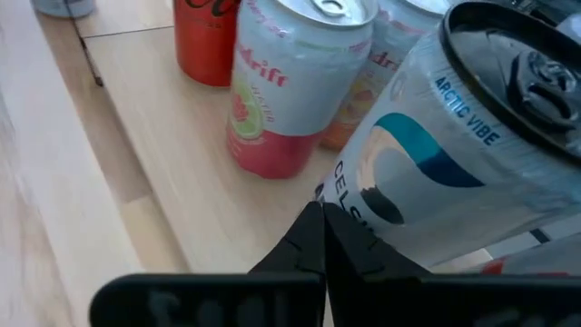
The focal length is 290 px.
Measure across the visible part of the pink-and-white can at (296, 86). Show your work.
Real size ~ 6.1 cm
Endpoints: (232, 81), (348, 91)
Size in the image = sqrt((348 - 232)**2 + (91 - 81)**2) = 116 px
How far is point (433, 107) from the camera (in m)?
0.07
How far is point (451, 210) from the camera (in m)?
0.08
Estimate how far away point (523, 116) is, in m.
0.07
